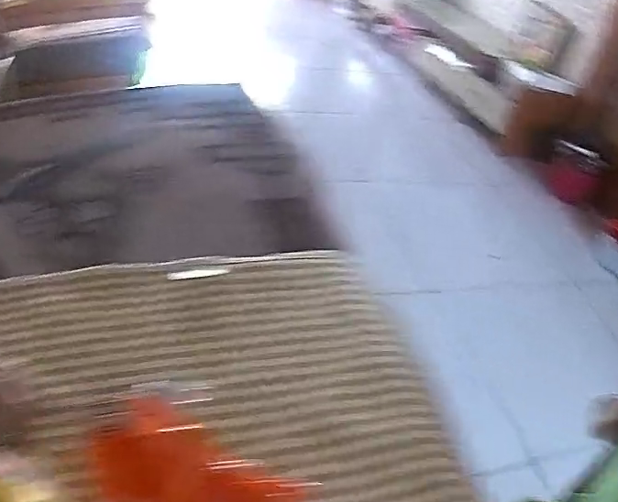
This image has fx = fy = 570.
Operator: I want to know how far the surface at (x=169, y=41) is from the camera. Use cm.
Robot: 303.0 centimetres
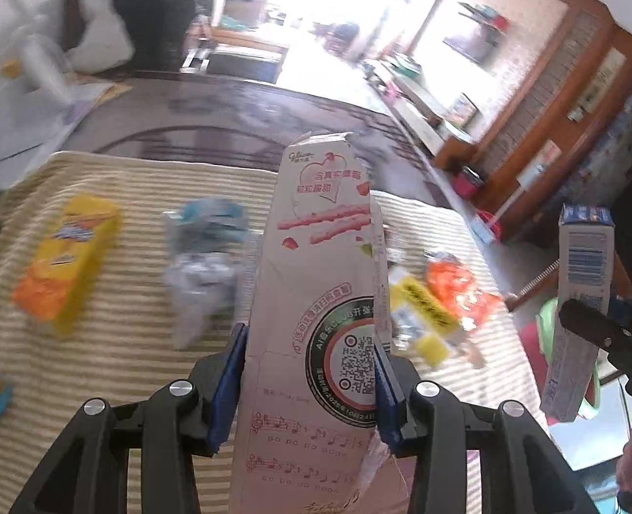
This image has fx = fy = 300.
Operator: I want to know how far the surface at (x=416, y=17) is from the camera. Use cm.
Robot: 288.2 centimetres
